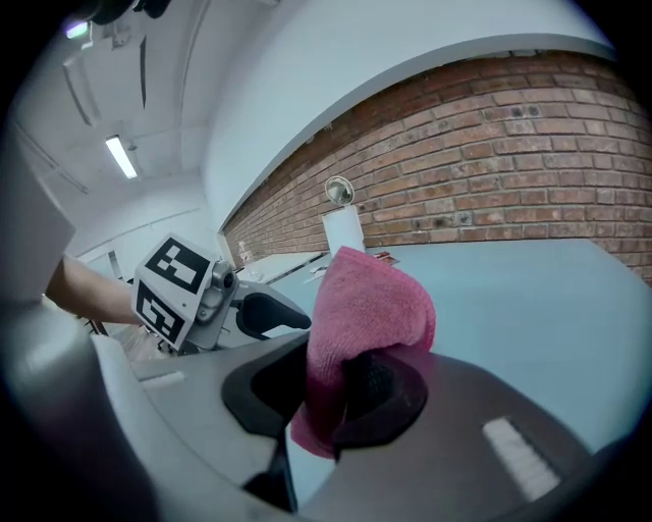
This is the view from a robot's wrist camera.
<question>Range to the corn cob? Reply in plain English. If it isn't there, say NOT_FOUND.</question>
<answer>NOT_FOUND</answer>
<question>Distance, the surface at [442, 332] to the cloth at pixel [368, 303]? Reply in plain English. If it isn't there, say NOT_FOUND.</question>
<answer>Around 19.9 cm, point to point.</answer>
